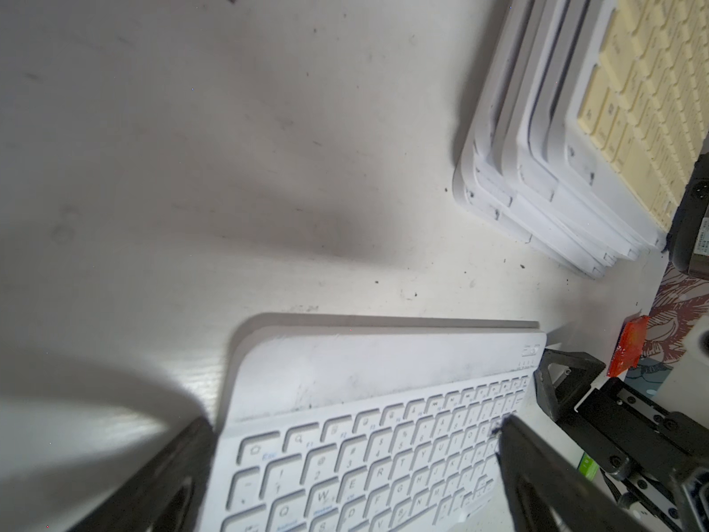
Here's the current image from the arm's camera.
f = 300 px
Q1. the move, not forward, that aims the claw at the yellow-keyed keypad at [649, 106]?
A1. 0.142 m to the right, 0.085 m up

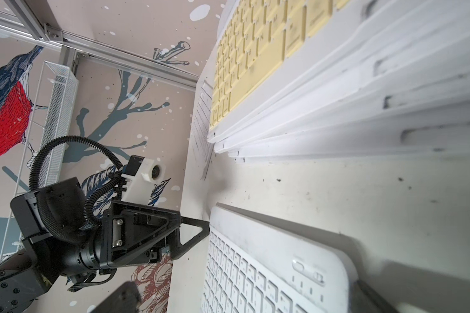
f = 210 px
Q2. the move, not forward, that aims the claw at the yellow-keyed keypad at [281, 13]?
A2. 0.021 m to the right, 0.108 m up

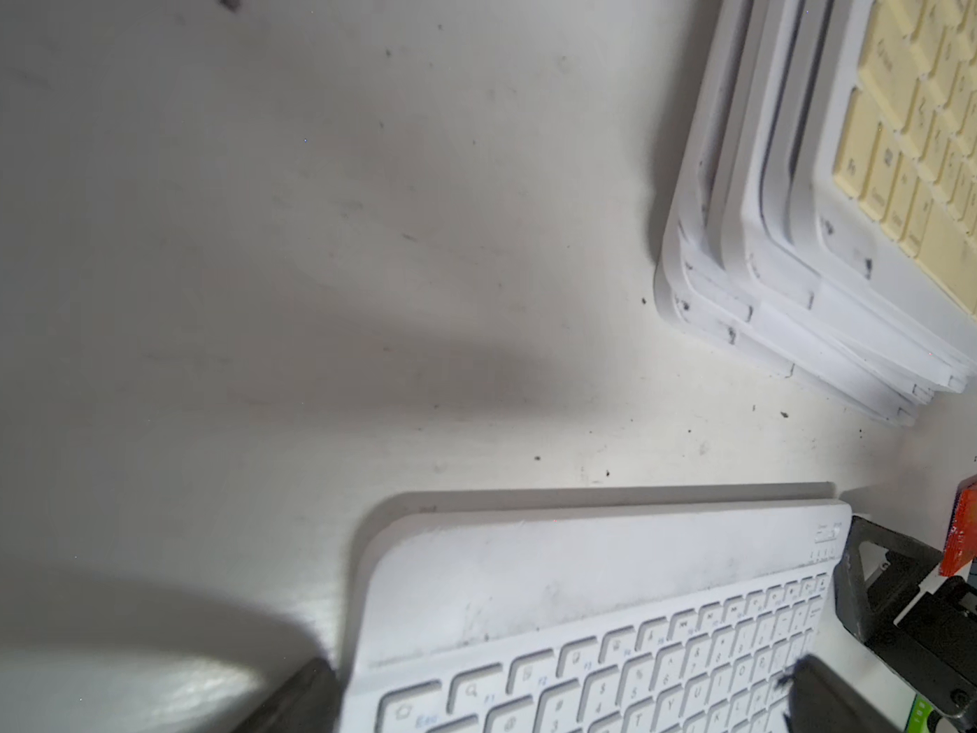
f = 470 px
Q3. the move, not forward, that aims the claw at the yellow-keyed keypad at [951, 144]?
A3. 0.119 m to the right, 0.091 m up

